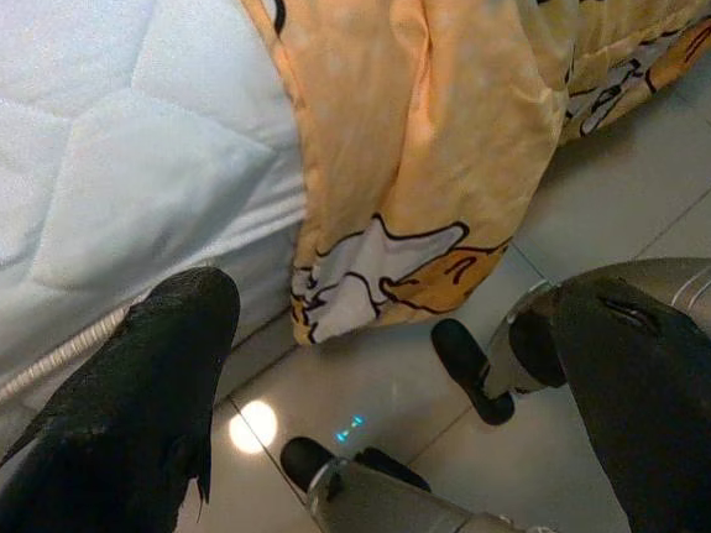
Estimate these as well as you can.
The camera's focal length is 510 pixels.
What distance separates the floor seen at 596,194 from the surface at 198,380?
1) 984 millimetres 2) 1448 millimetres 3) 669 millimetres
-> 1
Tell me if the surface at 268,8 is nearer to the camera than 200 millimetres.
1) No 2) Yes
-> 1
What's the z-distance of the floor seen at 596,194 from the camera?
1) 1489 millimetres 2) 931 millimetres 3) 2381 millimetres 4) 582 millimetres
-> 2
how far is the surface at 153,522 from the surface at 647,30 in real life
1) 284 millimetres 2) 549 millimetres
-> 2
